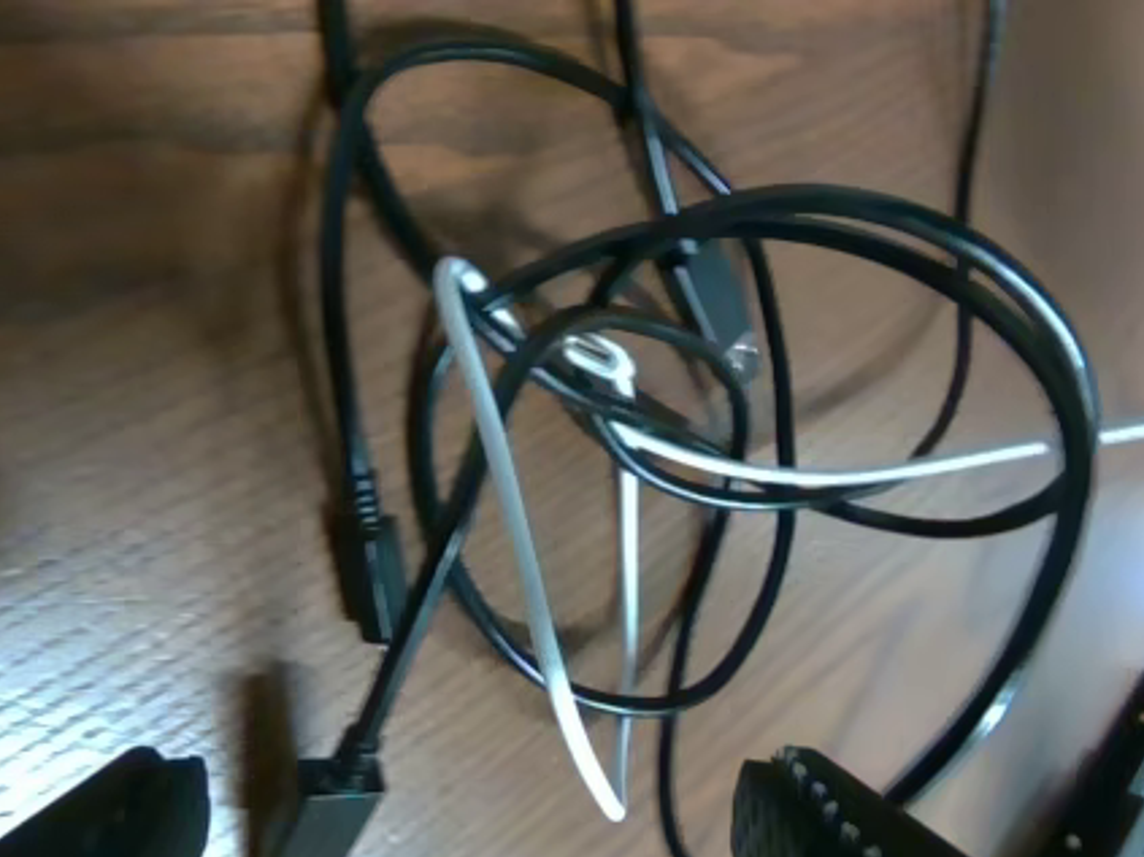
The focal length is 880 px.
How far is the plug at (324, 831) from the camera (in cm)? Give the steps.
Real size ≈ 1.5 cm
Opposite edges: (279, 809), (354, 846)
Size in pixels = √((354 − 279)² + (846 − 809)²) = 84 px
Distance = focal length × real size / size in pixels = 880 × 1.5 / 84 = 15.7 cm
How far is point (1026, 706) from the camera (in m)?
0.39
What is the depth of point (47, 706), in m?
0.13
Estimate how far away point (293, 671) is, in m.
0.15
